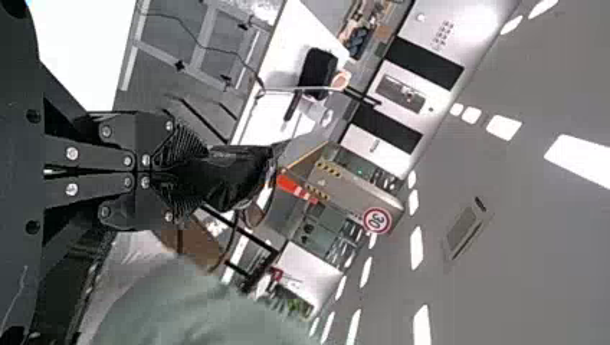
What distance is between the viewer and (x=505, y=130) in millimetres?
4465

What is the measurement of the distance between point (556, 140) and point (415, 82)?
614.9cm

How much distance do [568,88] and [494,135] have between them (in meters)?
1.375

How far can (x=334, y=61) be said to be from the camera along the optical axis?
1371mm

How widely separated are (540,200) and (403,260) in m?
3.011

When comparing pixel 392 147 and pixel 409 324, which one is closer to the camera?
pixel 409 324

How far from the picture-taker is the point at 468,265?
347.2 cm

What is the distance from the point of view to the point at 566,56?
3.965 metres

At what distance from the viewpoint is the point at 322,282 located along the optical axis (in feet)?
26.107

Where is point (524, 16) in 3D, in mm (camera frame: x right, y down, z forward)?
(4940, -3500, 6952)

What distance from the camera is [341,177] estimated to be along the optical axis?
7417 mm

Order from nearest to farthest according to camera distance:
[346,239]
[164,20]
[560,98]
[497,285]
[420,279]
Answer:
[164,20] → [497,285] → [560,98] → [420,279] → [346,239]

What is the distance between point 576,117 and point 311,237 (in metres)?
6.945

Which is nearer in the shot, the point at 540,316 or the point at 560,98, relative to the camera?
the point at 540,316

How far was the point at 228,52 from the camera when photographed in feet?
6.788

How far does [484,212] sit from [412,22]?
670.3 cm

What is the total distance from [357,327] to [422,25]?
7815 millimetres

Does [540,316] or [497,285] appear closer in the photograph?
[540,316]

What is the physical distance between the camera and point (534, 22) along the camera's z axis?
5.987 meters

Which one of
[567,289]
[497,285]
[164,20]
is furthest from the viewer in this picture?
[497,285]

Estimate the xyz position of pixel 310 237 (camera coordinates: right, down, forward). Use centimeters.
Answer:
(13.6, 194.0, 905.4)

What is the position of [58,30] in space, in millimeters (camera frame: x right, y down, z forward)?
(-294, -168, 368)

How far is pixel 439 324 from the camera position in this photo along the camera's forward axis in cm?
336.0
